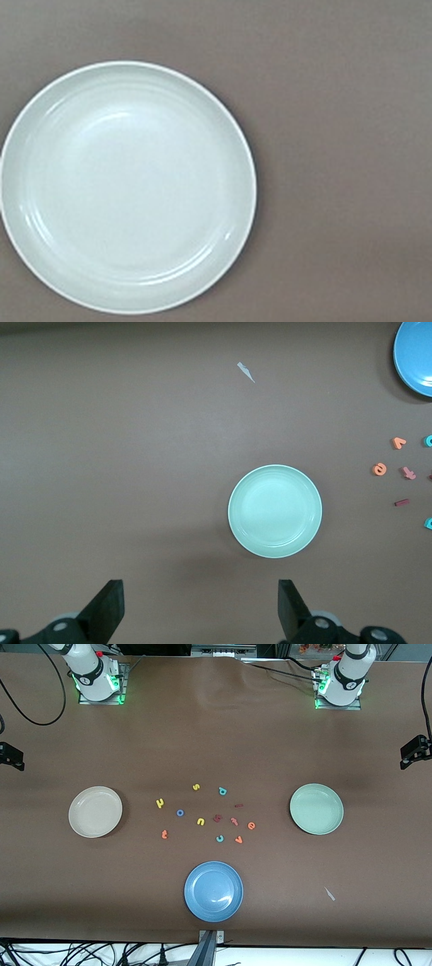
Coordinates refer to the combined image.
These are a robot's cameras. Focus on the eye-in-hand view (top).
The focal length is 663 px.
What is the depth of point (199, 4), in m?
0.51
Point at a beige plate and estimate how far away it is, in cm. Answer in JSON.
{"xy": [127, 184], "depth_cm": 52.9}
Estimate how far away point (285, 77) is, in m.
0.52
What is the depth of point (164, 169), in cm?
52.7
